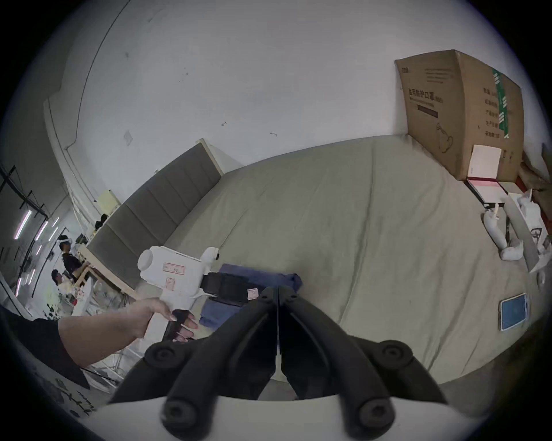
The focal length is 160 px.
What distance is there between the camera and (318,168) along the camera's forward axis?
755mm

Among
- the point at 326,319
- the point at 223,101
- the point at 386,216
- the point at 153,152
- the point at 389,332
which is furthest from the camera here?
the point at 153,152

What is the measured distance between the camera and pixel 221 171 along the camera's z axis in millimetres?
1380

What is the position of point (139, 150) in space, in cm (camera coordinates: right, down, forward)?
(-164.5, -85.2, 139.2)

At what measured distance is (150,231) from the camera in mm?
770

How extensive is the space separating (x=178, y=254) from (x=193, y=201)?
96.4 centimetres

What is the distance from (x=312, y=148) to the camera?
3.343 ft

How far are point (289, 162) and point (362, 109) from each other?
595 millimetres

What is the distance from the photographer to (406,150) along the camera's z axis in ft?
1.976

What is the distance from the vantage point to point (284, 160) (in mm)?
1026

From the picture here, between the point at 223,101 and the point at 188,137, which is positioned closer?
the point at 223,101

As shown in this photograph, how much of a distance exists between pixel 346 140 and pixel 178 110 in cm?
136.2

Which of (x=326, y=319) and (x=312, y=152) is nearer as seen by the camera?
(x=326, y=319)

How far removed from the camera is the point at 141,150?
4.575 feet

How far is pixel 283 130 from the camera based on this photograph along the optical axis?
3.346 feet

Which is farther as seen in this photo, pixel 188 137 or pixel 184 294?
pixel 188 137

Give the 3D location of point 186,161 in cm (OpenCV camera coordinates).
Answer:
(-66.3, -43.8, 103.8)

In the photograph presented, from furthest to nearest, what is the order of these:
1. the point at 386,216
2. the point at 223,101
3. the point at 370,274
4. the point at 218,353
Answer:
the point at 223,101 > the point at 386,216 > the point at 370,274 > the point at 218,353

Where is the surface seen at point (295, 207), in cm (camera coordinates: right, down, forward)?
(7.3, -4.8, 59.1)

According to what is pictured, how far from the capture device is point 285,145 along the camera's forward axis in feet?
3.587

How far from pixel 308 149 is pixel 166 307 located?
1.102 m

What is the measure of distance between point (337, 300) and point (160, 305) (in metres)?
0.332

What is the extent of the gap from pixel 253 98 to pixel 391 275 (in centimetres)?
119.4
